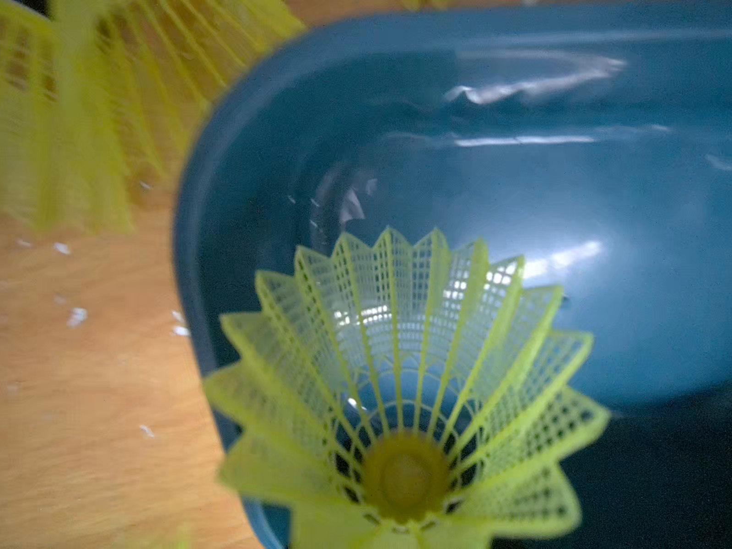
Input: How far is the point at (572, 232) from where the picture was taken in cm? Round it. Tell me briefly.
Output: The estimated depth of the point at (572, 232) from the camera is 12cm.
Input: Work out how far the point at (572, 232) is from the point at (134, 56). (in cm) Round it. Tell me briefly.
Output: Between the point at (572, 232) and the point at (134, 56), the distance is 17cm.
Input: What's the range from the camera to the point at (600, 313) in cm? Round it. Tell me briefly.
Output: The depth of the point at (600, 313) is 13cm.
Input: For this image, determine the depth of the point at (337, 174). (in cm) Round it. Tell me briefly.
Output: The distance from the camera to the point at (337, 174) is 12cm.
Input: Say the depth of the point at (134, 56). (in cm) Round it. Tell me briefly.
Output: The point at (134, 56) sits 11cm from the camera.
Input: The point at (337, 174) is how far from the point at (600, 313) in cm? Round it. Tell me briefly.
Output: The point at (600, 313) and the point at (337, 174) sit about 13cm from each other.
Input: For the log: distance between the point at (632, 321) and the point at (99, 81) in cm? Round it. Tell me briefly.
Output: Measured point to point, the point at (632, 321) and the point at (99, 81) are 23cm apart.
